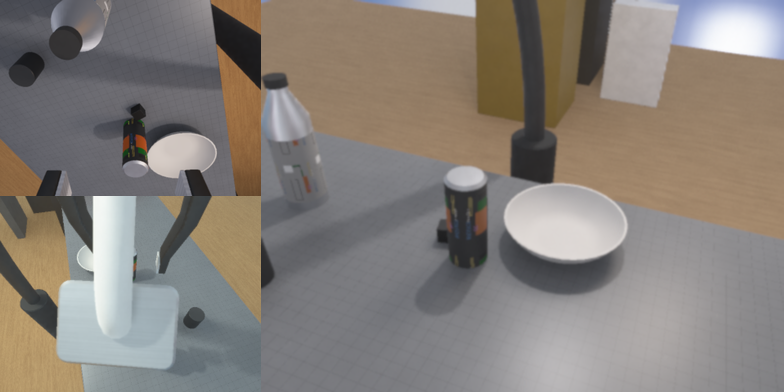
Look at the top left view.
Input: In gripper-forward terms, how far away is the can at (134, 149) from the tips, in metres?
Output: 0.221
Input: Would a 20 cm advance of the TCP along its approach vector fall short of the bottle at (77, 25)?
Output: No
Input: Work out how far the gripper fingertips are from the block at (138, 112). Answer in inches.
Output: 13.8
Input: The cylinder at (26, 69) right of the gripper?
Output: No
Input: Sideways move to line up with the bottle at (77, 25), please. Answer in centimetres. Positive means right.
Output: -4.6
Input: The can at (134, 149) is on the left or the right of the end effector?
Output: right
